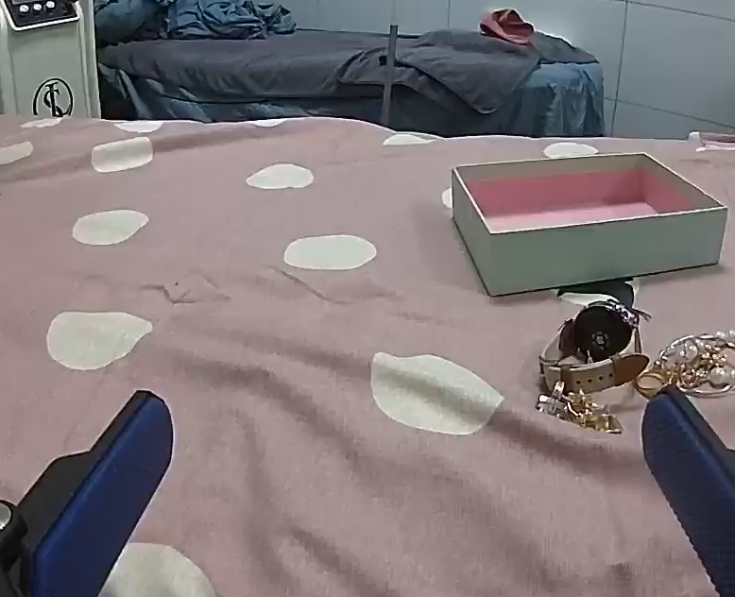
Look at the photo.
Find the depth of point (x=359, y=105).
About 46.8 inches
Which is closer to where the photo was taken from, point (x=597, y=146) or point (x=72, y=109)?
Point (x=597, y=146)
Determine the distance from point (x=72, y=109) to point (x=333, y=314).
About 55.0 inches
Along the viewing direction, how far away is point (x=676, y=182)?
About 17.8 inches
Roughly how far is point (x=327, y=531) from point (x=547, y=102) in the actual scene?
About 41.9 inches
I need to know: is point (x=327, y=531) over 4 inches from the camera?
Yes
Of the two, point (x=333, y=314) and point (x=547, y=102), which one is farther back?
Point (x=547, y=102)
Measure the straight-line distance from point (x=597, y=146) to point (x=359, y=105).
About 25.1 inches
